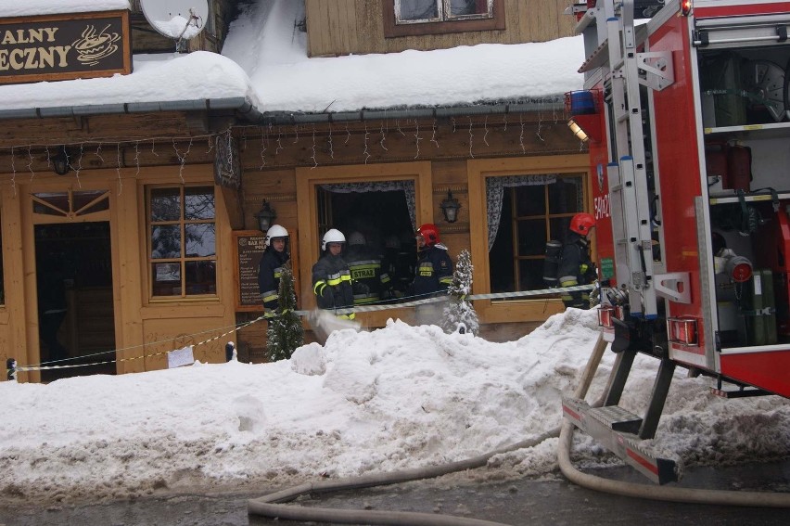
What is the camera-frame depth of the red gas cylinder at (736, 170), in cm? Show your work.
Edge pixels: (739, 144), (736, 190)
Real span parallel to the image plane ≈ 25.7 cm
Span in the image = √((739 - 736)² + (190 - 144)²) = 46 px
Focal length ≈ 900 px
Distance = focal length · real span / span in the image = 900 · 25.7 / 46 = 502.8 cm
